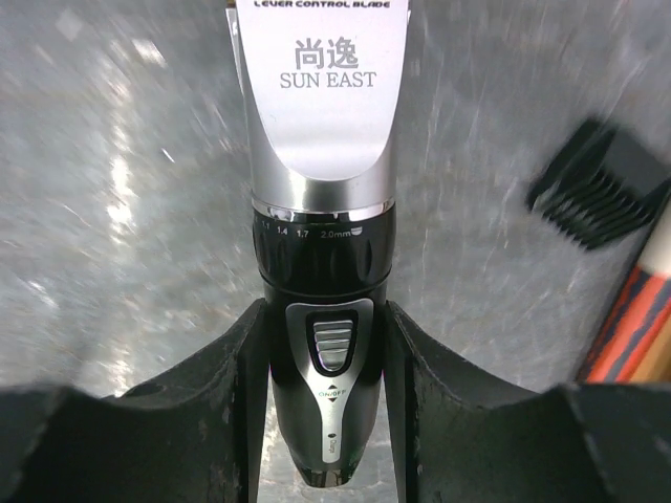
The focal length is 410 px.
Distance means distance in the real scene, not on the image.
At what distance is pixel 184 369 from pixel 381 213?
5.8 centimetres

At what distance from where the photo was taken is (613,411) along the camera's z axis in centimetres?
3.3

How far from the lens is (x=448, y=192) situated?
16.6 cm

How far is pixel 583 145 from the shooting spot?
157mm

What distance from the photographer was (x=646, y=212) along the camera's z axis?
16.5 centimetres

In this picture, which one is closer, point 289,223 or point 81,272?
point 289,223

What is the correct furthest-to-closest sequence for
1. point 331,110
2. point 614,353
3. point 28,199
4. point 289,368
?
point 614,353
point 28,199
point 289,368
point 331,110

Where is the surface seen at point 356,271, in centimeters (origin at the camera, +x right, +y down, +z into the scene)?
(0.6, 0.5, 10.6)

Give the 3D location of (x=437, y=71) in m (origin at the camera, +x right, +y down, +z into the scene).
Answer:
(0.037, -0.064, 0.145)

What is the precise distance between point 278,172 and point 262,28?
30mm

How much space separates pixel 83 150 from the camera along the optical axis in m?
0.142

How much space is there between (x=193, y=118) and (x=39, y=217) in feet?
0.229

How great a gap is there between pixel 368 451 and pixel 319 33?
200mm

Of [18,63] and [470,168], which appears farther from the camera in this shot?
[470,168]

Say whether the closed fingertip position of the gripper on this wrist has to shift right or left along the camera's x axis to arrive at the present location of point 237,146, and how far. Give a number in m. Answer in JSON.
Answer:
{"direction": "left", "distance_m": 0.033}

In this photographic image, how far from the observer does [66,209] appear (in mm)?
150

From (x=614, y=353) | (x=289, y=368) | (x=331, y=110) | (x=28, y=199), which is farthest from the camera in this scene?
(x=614, y=353)

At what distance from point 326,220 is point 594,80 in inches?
5.01

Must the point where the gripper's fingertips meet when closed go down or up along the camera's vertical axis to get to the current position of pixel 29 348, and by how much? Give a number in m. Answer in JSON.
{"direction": "down", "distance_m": 0.021}

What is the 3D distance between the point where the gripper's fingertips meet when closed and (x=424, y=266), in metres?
0.054

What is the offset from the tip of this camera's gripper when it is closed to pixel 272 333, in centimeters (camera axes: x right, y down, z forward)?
(-1.4, 0.1, -4.0)

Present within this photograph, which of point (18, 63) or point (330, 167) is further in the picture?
point (18, 63)

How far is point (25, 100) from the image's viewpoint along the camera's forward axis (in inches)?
5.24

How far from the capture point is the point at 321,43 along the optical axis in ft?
0.286

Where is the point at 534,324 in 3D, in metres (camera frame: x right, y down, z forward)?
(0.100, 0.036, 0.203)

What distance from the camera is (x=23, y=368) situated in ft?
0.589
